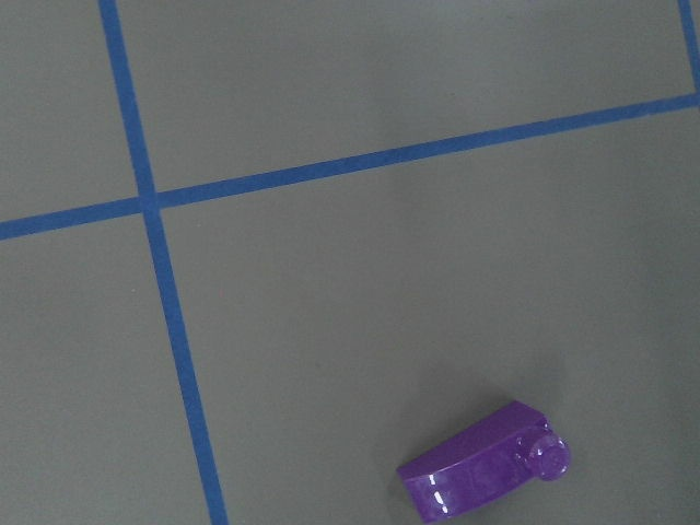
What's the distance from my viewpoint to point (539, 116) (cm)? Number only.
34.9

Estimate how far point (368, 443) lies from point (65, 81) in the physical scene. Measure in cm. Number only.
28.6

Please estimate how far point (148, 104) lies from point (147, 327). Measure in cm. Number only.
13.4

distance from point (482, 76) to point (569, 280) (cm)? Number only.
15.1

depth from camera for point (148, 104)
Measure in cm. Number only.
30.5

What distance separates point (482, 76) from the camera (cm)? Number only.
34.2

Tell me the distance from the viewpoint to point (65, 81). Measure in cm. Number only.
29.7

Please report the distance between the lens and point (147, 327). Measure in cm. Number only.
30.2

